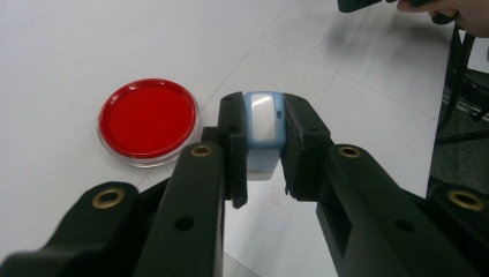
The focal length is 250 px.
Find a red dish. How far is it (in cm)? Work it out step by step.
Location: (147, 120)
Edges: (117, 152), (182, 87)
Size in pixels = sqrt((182 - 117)**2 + (152 - 87)**2) = 92 px
Real size ~ 7.4 cm
Distance = focal length * real size / size in pixels = 250 * 7.4 / 92 = 20.1 cm
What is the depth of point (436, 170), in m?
1.029
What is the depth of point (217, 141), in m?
0.090
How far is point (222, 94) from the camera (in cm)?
23.5
